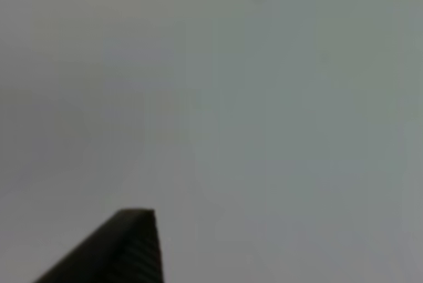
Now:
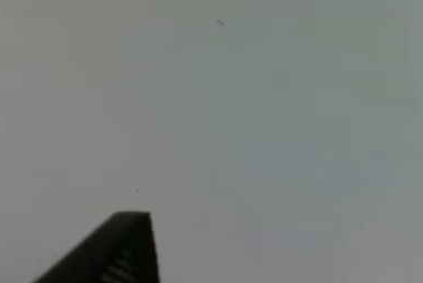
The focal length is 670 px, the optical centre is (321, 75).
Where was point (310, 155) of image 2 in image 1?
[362, 189]
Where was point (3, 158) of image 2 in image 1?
[30, 219]
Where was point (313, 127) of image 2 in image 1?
[362, 150]
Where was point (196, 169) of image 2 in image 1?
[238, 216]
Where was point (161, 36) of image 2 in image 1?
[172, 35]
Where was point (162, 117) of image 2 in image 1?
[191, 150]
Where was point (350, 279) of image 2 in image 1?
out of view
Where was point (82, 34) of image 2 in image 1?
[82, 42]
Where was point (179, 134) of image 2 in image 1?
[214, 172]
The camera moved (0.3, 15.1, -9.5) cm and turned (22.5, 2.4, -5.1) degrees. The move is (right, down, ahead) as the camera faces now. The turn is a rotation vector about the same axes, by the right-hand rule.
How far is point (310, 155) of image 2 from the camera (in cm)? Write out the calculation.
Match in image 1: (362, 189)
Lens distortion: small
Corrected for the turn = (362, 189) rotated by (-22.5, -2.4, 5.1) degrees = (313, 498)
Shift in y = 498 - 155 = 343 px
Pixels from centre = 498 - 75 = 423 px
Depth = (focal length · move down - pixels from centre · move ahead) / shift = (670 · 15.1 - 423 · (-9.5)) / 343 = (10117 - (-4018.5)) / 343 = 14135.5 / 343 = 41.2 cm
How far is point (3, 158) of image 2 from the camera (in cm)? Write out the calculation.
Match in image 1: (30, 219)
Lens distortion: small
Corrected for the turn = (30, 219) rotated by (-22.5, -2.4, 5.1) degrees = (-88, 508)
Shift in y = 508 - 158 = 350 px
Pixels from centre = 508 - 75 = 433 px
Depth = (focal length · move down - pixels from centre · move ahead) / shift = (670 · 15.1 - 433 · (-9.5)) / 350 = (10117 - (-4113.5)) / 350 = 14230.5 / 350 = 40.7 cm
